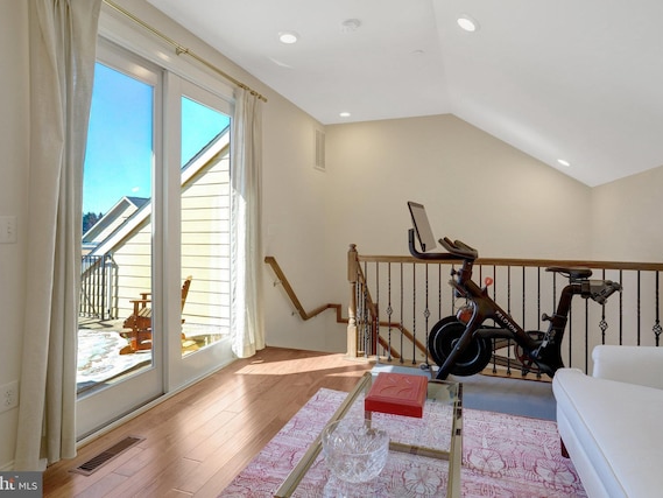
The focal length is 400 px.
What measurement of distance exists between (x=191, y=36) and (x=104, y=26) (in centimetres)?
83

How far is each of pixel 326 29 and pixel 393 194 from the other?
2.71 meters

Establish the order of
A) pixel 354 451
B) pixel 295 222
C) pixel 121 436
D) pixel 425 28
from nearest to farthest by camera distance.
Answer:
pixel 354 451, pixel 121 436, pixel 425 28, pixel 295 222

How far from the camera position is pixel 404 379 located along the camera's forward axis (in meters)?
1.78

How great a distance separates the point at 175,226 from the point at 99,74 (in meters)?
1.04

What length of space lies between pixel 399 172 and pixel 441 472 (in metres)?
4.30

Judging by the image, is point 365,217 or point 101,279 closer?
point 101,279

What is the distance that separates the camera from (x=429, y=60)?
336cm

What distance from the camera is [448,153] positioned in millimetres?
5051

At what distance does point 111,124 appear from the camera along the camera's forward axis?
96.5 inches

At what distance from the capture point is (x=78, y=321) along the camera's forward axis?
221cm

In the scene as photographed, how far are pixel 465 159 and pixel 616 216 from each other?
1771mm

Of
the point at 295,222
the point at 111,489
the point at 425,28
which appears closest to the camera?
the point at 111,489

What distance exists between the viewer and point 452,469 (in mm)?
1344

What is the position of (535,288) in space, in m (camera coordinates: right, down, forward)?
(2.37, 0.46, 4.69)

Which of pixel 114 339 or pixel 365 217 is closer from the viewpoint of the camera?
pixel 114 339

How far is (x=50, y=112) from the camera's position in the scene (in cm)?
189

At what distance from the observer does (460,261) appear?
2911 mm

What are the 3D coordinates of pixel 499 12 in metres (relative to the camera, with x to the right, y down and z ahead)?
(0.93, -1.31, 2.22)

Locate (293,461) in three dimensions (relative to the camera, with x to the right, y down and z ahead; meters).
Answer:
(-0.19, 1.05, 2.00)

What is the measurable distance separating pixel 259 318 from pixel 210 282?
586 mm

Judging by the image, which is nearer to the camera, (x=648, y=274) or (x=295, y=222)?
(x=648, y=274)

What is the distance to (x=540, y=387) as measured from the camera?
2967 millimetres
